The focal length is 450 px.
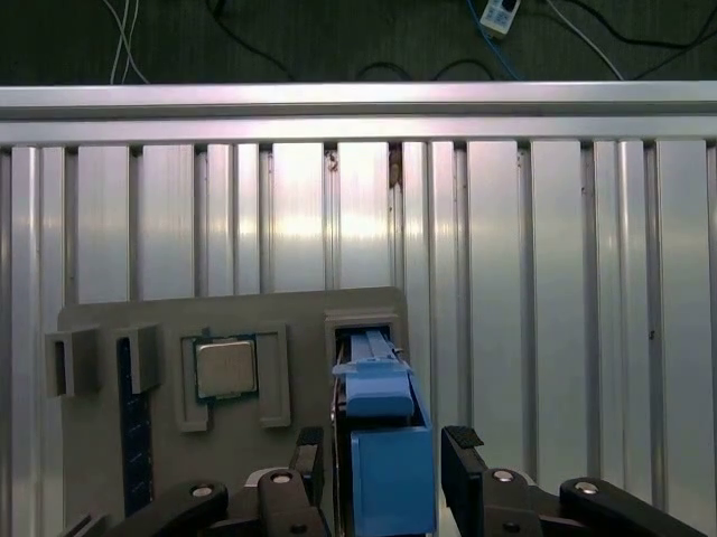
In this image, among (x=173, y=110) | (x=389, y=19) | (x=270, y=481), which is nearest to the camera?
(x=270, y=481)

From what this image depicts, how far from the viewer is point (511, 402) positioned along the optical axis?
0.891 ft

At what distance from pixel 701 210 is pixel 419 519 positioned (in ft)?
0.92

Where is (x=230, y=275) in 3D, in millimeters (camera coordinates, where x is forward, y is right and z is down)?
(271, -77, 1)

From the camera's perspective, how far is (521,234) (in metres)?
0.28

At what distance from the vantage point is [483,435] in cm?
27.1

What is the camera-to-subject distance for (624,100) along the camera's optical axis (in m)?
0.27

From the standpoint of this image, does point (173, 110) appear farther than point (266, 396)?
Yes

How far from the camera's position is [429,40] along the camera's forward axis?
1128 millimetres

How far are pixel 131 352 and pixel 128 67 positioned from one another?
45.30 inches

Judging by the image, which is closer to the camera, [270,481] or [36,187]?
[270,481]

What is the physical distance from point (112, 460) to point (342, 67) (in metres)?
1.08

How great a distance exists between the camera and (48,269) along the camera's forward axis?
0.27 metres

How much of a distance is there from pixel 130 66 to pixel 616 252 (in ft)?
4.07

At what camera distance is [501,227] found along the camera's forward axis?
0.28 m

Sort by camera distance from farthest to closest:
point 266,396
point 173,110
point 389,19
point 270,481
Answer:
point 389,19 → point 173,110 → point 266,396 → point 270,481

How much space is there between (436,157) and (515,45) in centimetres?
106.6

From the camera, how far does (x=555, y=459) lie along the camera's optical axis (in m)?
0.27

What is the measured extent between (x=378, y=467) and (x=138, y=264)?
22.3cm

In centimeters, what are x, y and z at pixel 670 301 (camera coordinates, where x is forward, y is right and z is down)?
(27.5, 19.7, 1.8)

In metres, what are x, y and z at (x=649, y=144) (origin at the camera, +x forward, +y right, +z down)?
(0.279, 0.186, -0.082)

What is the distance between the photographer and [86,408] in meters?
0.26

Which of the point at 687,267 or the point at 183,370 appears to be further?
the point at 687,267
